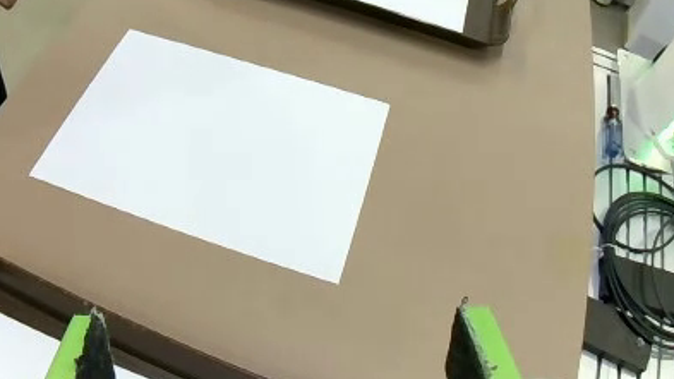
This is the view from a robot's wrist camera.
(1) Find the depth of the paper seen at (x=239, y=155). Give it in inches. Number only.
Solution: 23
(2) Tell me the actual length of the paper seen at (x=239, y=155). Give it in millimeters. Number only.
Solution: 294
